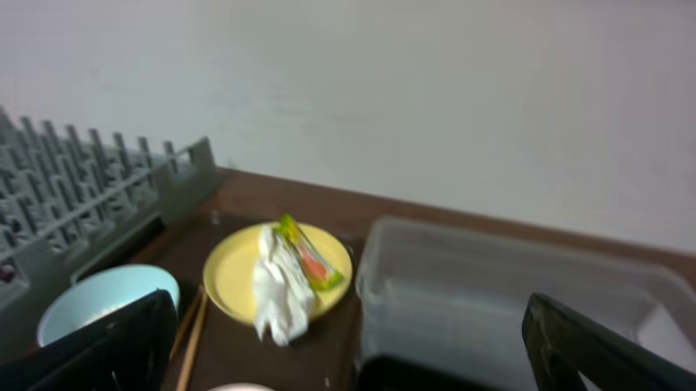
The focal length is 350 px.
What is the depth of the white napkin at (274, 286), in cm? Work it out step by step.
True size ≈ 6.6 cm
Edge pixels: (252, 288), (308, 284)
Apparent size = sqrt((308 - 252)^2 + (288 - 284)^2) = 56 px
Distance from the camera = focal length * true size / apparent size = 350 * 6.6 / 56 = 41.2 cm
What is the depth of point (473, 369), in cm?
35.2
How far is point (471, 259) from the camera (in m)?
0.418
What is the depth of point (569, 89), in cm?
49.4
